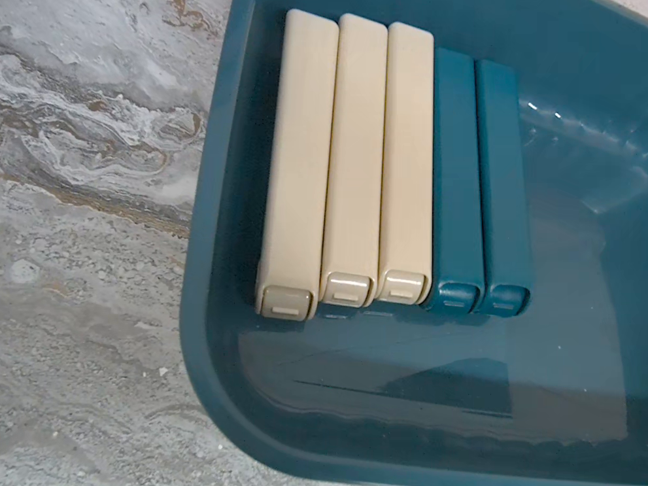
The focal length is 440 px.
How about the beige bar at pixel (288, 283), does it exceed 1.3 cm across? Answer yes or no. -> Yes
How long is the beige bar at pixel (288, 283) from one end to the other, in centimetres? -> About 14.1 cm
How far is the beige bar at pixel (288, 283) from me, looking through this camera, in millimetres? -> About 191 mm
